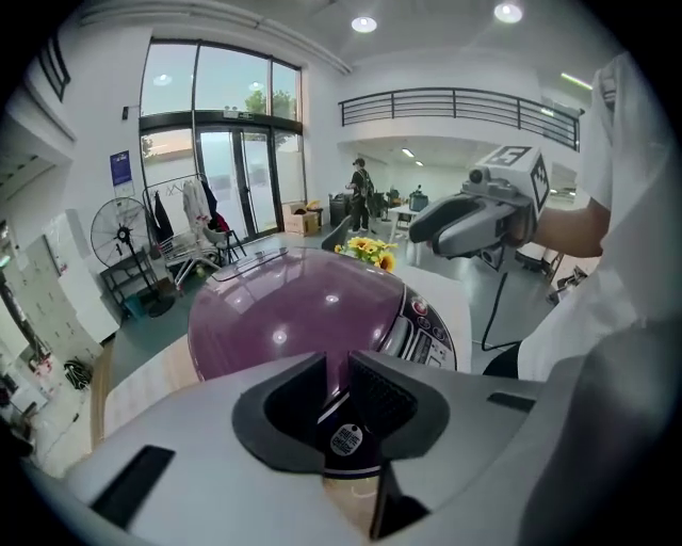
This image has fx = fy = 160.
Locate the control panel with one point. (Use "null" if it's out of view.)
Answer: 426,339
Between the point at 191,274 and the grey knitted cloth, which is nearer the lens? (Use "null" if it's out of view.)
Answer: null
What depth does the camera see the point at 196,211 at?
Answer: about 1.84 meters
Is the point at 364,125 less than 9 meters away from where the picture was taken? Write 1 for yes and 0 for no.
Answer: 1
